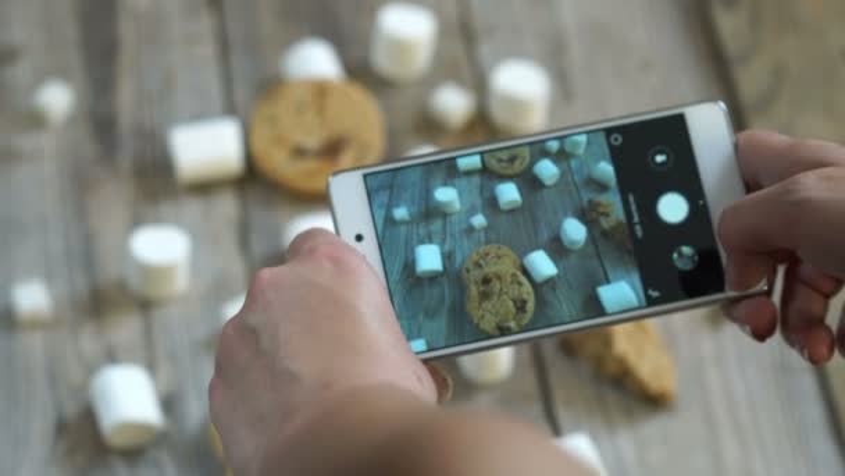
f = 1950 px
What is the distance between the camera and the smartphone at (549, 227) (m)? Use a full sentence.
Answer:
The distance from the camera to the smartphone at (549, 227) is 0.612 m.
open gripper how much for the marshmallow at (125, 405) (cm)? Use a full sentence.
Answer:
The width across the marshmallow at (125, 405) works out to 2.5 cm.
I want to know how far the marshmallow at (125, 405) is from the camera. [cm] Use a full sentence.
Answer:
The camera sees the marshmallow at (125, 405) at a depth of 72.3 cm.
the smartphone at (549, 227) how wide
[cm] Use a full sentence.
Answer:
The real-world width of the smartphone at (549, 227) is close to 6.2 cm.
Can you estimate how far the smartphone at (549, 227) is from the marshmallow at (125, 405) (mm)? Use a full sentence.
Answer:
The straight-line distance between the marshmallow at (125, 405) and the smartphone at (549, 227) is 198 mm.
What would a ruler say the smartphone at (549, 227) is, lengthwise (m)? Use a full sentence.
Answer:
The longest visible dimension of the smartphone at (549, 227) is 0.119 m.
